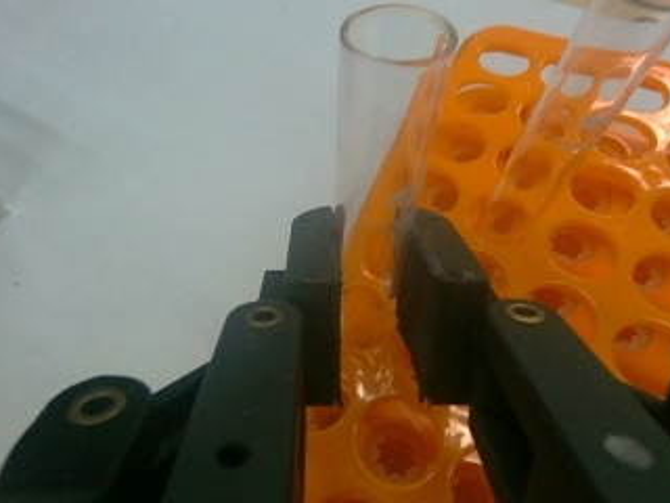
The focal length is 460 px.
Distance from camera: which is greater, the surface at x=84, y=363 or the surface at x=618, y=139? the surface at x=84, y=363
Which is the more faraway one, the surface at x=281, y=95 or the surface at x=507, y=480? the surface at x=281, y=95
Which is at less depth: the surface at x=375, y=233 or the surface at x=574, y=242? the surface at x=375, y=233
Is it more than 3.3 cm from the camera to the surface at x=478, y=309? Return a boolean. true
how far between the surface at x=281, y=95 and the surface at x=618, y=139 about 15.9 cm
